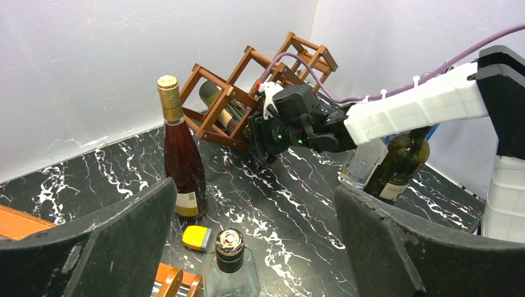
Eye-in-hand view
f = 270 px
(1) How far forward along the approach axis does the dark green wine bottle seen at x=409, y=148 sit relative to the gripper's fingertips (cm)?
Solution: 23.6cm.
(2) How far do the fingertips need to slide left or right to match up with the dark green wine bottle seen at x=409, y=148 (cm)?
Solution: Right 28.2cm.
